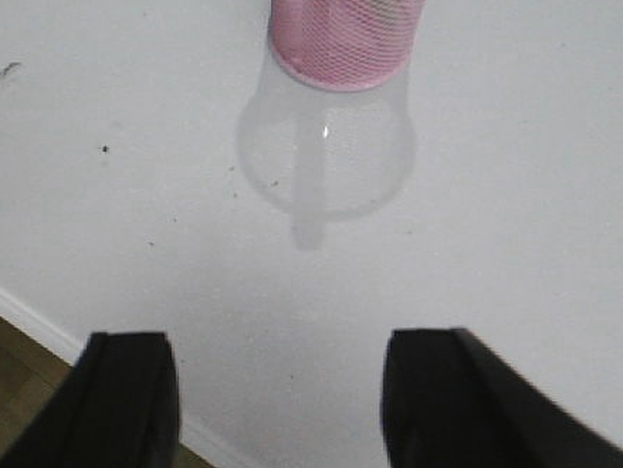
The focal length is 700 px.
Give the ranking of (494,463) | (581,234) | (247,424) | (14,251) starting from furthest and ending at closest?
(581,234)
(14,251)
(247,424)
(494,463)

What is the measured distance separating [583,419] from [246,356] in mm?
145

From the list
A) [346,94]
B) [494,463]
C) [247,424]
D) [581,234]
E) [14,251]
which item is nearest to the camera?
[494,463]

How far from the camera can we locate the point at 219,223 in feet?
1.095

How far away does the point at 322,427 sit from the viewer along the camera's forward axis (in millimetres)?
299

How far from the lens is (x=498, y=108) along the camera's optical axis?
0.376 m

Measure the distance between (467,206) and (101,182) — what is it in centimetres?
18.0

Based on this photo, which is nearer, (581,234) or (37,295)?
(37,295)

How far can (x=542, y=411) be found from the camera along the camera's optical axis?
88 mm

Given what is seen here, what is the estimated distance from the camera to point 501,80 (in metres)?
0.384

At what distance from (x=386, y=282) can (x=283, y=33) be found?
5.38 inches

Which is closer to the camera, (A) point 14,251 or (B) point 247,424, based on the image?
(B) point 247,424

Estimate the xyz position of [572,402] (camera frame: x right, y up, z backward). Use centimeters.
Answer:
(11.1, -7.1, -31.3)

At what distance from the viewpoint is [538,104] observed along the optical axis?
379 mm

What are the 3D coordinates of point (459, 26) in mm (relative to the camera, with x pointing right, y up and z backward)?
(83, 118, -398)

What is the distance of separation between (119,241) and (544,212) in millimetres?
206

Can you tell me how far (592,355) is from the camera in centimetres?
32.2

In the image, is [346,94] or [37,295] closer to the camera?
[37,295]

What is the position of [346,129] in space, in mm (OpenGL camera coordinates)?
(18, 54, -363)

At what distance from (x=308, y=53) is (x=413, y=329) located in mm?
263

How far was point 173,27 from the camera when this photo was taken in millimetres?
382

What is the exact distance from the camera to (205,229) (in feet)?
1.088

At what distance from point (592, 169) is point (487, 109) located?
0.059 meters
